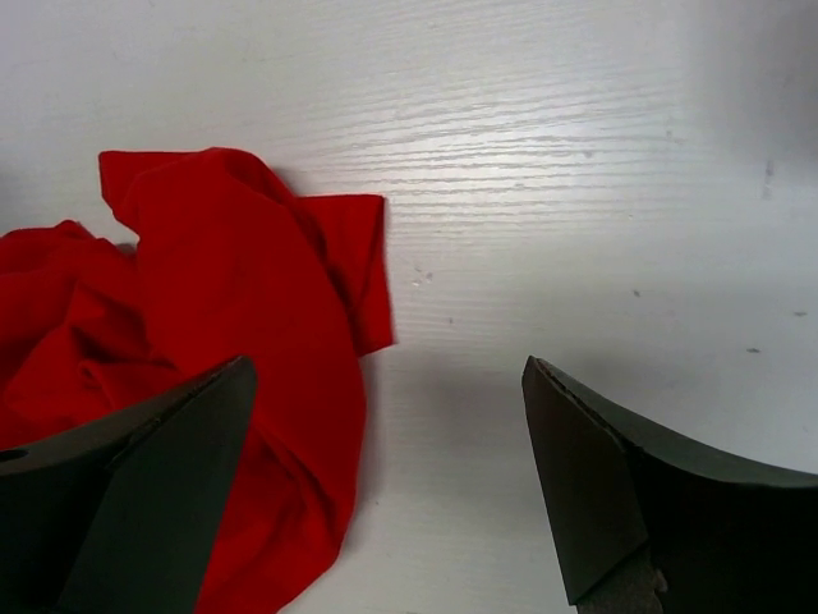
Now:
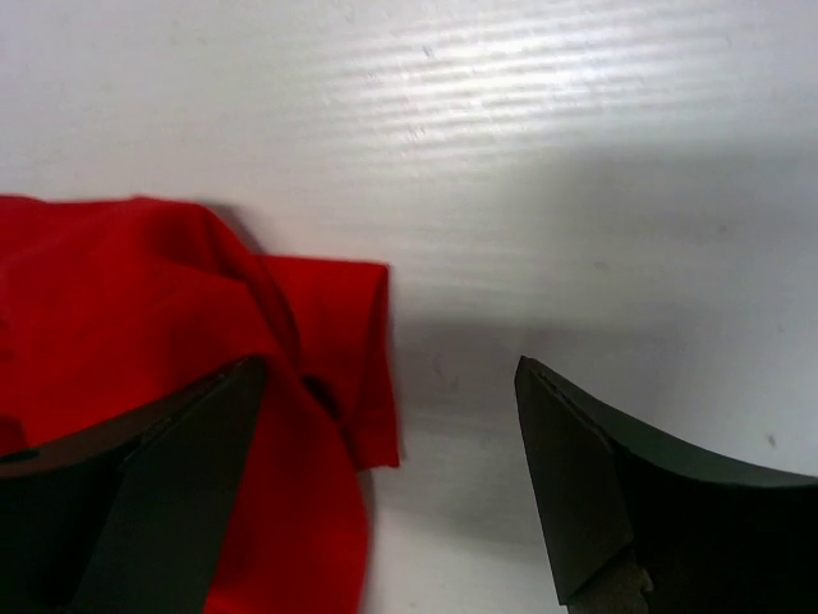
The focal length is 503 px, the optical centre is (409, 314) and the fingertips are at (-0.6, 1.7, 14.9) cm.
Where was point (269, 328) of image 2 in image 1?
[305, 238]
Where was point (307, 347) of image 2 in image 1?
[331, 254]
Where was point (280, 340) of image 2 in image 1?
[313, 247]
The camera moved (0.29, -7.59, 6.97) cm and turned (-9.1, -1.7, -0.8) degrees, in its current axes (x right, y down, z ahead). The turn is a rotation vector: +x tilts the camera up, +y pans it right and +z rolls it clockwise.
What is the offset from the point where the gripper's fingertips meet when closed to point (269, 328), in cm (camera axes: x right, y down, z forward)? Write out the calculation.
Match in image 1: (305, 238)
Lens distortion: small
Without the rotation = (305, 238) rotated by (9.1, 1.7, 0.8) degrees = (319, 153)
Parallax in y = 153 - 328 = -175 px
Pixels from centre = 153 - 314 = -161 px
Depth = (focal length × move down - pixels from centre × move ahead) / parallax = (503 × (-7.59) - (-161) × 6.97) / (-175) = (-3817.77 - (-1122.17)) / (-175) = -2695.6 / (-175) = 15.4 cm
Right of the camera = (x - centre x) × depth / focal length = (269 - 409) × 15.4 / 503 = -4.3 cm
Down from the camera = (y - centre y) × depth / focal length = (328 - 314) × 15.4 / 503 = 0.4 cm
Offset = (right, down, depth) - fingertips = (-4.3, 0.4, 15.4) - (-0.6, 1.7, 14.9) = (-3.7, -1.3, 0.5) cm
Between the fingers? maybe
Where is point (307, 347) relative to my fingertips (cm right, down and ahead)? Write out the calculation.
Match in image 1: (331, 254)
Lens distortion: small
Without the rotation = (331, 254) rotated by (9.1, 1.7, 0.8) degrees = (345, 170)
Parallax in y = 170 - 347 = -177 px
Pixels from centre = 170 - 314 = -144 px
Depth = (focal length × move down - pixels from centre × move ahead) / parallax = (503 × (-7.59) - (-144) × 6.97) / (-177) = (-3817.77 - (-1003.68)) / (-177) = -2814.09 / (-177) = 15.9 cm
Right of the camera = (x - centre x) × depth / focal length = (307 - 409) × 15.9 / 503 = -3.2 cm
Down from the camera = (y - centre y) × depth / focal length = (347 - 314) × 15.9 / 503 = 1.0 cm
Offset = (right, down, depth) - fingertips = (-3.2, 1.0, 15.9) - (-0.6, 1.7, 14.9) = (-2.6, -0.7, 1.0) cm
Between the fingers? maybe
